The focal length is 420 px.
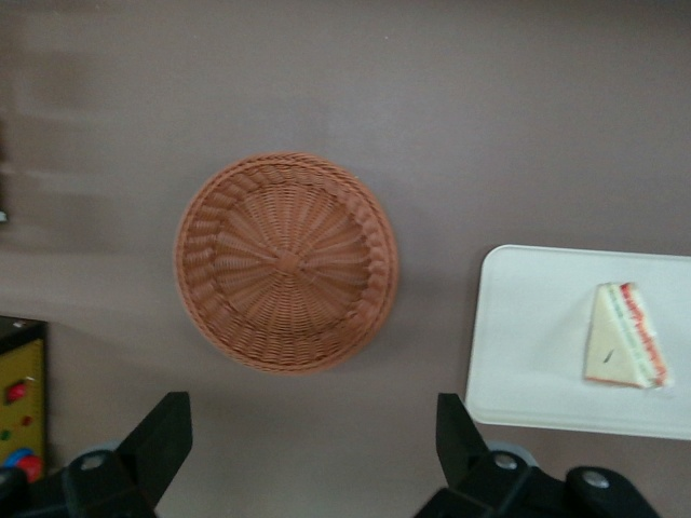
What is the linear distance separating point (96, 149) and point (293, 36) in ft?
1.035

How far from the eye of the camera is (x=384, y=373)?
61.7 cm

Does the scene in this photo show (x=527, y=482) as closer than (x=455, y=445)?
Yes

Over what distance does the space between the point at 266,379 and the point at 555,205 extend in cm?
48.2

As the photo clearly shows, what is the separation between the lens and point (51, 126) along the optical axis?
22.92 inches

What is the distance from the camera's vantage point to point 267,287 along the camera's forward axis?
23.32 inches

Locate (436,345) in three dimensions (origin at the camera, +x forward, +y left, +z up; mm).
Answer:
(608, -128, -118)

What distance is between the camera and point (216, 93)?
56.5 cm

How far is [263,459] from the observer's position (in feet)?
2.126

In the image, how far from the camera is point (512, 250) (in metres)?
0.578

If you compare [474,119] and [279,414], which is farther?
[279,414]

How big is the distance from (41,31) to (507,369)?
0.797 meters

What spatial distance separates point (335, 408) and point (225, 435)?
0.584 feet

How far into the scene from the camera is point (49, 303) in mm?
623

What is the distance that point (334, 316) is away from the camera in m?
0.591

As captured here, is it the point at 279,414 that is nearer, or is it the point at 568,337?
the point at 568,337

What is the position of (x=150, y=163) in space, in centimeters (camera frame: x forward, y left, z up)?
(58.4, 27.7, 14.2)

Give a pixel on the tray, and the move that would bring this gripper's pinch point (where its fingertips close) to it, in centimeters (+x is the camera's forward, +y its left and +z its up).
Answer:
[540,357], offset (43.8, -28.9, -8.2)
